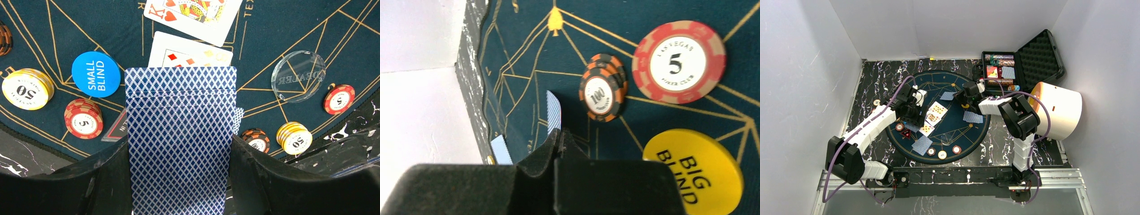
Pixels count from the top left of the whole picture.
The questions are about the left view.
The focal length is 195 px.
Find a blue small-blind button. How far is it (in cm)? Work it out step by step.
Location: (96, 74)
Opposite edges: (72, 65), (119, 83)
Span in the image = √((119 - 72)² + (83 - 65)²) = 50 px
True span ≈ 5.0 cm
Distance = focal length · true span / span in the image = 195 · 5.0 / 50 = 19.5 cm
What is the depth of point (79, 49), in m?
0.197
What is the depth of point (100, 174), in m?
0.075
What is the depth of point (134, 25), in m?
0.194
